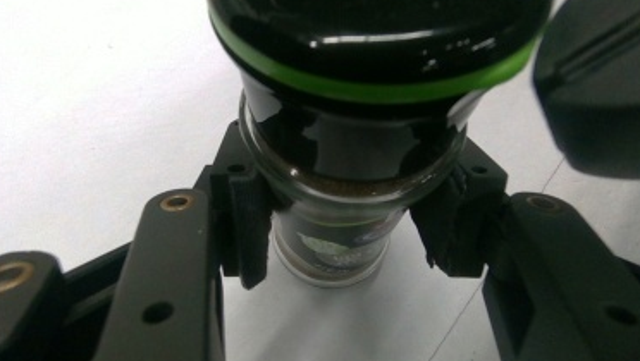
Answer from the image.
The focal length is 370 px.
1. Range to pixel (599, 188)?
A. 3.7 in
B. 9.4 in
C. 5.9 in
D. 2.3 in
C
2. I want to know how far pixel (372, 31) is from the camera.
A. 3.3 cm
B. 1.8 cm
A
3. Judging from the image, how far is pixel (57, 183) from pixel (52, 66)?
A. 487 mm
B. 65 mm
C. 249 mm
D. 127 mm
B
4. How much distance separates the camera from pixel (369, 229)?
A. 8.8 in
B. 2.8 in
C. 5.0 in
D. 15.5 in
B
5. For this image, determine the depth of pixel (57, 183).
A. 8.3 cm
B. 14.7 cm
B
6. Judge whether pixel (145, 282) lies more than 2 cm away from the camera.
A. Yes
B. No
A
